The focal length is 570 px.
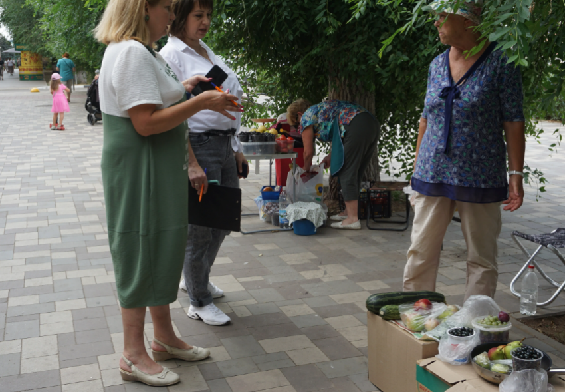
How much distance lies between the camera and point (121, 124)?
2.58 meters

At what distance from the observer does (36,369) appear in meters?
3.07

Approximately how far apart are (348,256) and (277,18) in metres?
2.42

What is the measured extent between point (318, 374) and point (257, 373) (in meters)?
0.33

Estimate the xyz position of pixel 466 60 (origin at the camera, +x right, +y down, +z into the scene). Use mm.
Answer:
(969, -709, 2980)

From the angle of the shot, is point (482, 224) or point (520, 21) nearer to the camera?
point (520, 21)

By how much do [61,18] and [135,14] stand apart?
53.5 feet

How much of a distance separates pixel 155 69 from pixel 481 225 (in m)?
1.87

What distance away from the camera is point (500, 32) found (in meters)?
2.16

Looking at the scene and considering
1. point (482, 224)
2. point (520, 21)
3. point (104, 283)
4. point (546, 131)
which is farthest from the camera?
point (546, 131)

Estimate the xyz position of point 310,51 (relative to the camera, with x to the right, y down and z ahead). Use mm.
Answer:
(299, -1527, 6008)

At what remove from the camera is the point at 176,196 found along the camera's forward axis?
272 cm

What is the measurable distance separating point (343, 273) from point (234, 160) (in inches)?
60.7

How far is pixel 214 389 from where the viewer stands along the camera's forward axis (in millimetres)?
2889

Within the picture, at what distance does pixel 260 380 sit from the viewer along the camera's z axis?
2.98 metres

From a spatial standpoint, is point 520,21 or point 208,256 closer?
point 520,21

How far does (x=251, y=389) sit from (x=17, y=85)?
42.9m

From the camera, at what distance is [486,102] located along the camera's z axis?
292cm

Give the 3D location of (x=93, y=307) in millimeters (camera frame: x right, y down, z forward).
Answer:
(-1307, 772, 3922)

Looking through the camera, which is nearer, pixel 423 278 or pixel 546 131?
pixel 423 278

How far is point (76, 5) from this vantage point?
1540cm

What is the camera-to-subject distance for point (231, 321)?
3703 mm

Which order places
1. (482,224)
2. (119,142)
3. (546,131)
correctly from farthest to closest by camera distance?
1. (546,131)
2. (482,224)
3. (119,142)
